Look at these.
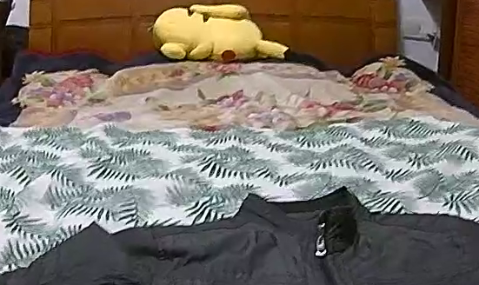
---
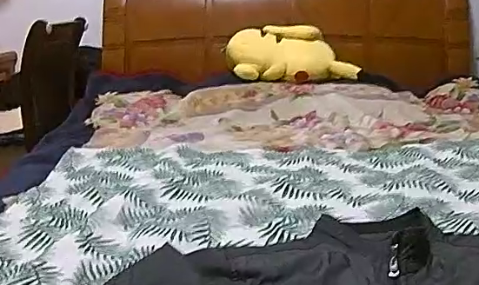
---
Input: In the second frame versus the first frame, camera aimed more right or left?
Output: left
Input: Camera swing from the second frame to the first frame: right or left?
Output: right
